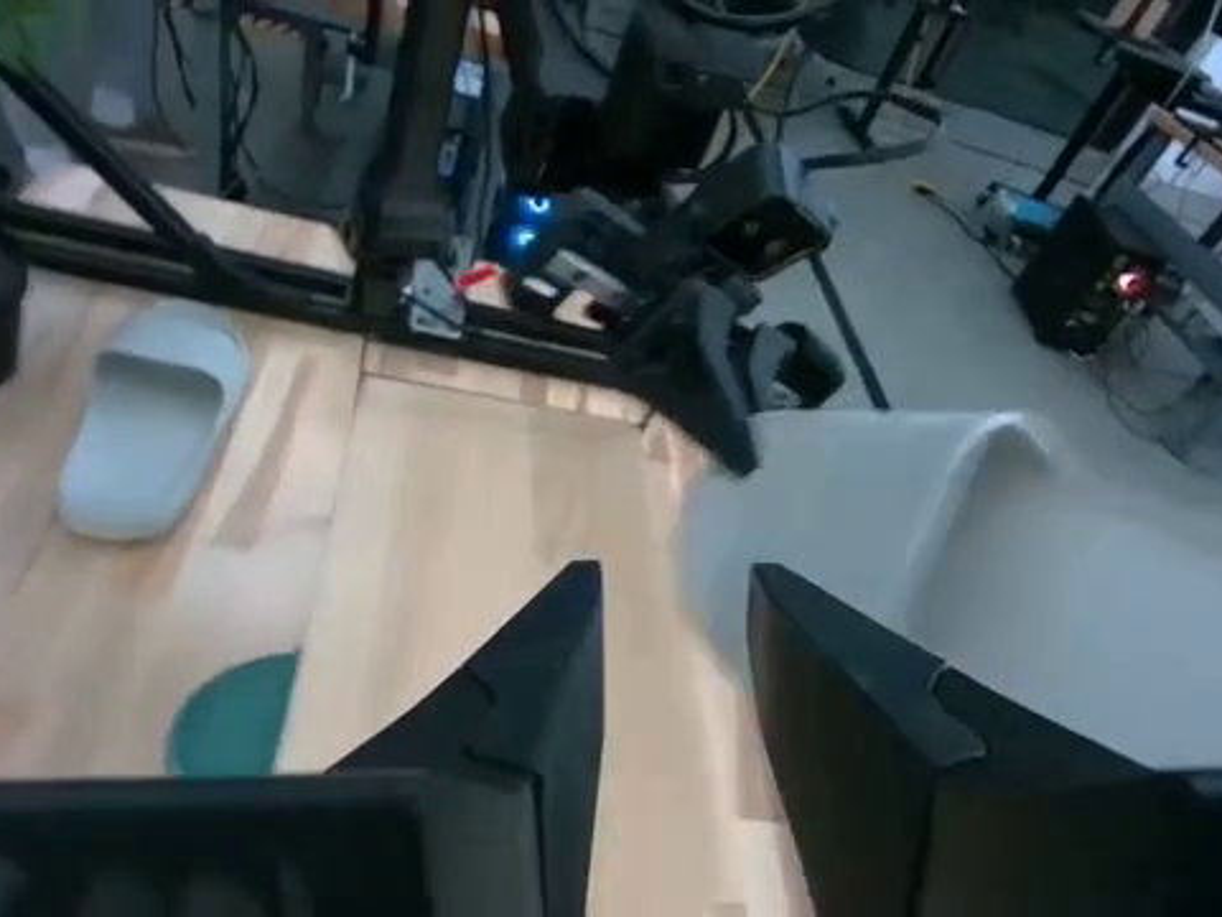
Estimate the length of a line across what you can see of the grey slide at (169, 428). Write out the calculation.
Real size: about 9.8 cm
Opposite edges: (89, 403), (218, 443)
Size in the image = sqrt((218 - 89)^2 + (443 - 403)^2) = 135 px
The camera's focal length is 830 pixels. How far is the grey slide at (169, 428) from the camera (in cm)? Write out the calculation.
Depth = focal length * real size / size in the image = 830 * 9.8 / 135 = 60.3 cm
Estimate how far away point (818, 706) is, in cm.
8.2
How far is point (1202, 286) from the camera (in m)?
2.966
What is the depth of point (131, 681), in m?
0.513
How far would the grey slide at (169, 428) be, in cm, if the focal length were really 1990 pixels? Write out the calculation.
Depth = focal length * real size / size in the image = 1990 * 9.8 / 135 = 144.5 cm
